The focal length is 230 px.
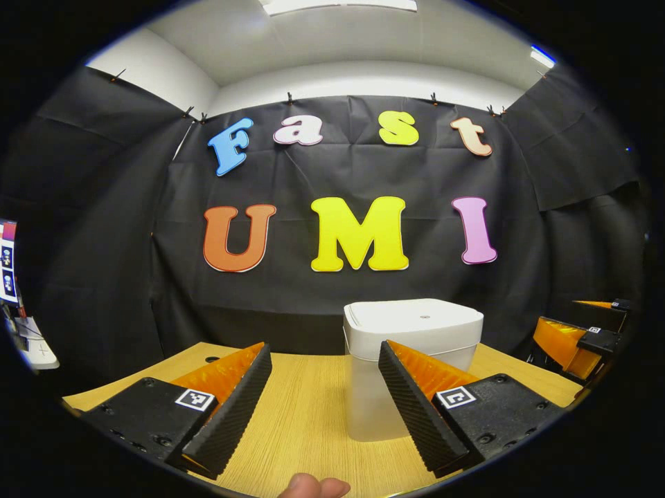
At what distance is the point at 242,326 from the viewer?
68.7 cm

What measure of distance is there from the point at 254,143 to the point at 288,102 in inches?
12.94

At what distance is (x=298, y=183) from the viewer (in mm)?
779

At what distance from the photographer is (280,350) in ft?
2.220

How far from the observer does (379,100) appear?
2.672ft

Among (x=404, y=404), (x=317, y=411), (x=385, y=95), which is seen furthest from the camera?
(x=385, y=95)

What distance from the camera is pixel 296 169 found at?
78.4cm

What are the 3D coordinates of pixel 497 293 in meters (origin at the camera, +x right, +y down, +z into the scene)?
(0.634, 0.190, 0.658)

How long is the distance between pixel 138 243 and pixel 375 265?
0.887 metres

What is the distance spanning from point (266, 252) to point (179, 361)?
0.522 m

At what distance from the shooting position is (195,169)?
772mm

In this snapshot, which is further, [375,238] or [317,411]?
[375,238]

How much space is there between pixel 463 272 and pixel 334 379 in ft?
1.944

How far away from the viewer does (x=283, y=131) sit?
0.808 metres

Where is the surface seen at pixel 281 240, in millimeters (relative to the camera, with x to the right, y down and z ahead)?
(-176, -34, 750)

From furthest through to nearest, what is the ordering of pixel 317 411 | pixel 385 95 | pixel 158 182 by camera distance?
1. pixel 385 95
2. pixel 158 182
3. pixel 317 411

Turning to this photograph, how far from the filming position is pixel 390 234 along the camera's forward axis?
74.8 centimetres

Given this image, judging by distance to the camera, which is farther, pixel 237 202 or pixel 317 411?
pixel 237 202

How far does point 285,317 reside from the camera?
69.1 centimetres

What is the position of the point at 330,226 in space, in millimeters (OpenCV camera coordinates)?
(-8, -88, 756)

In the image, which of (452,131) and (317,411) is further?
(452,131)

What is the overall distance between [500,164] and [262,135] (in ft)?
3.447

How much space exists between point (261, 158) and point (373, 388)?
0.904m
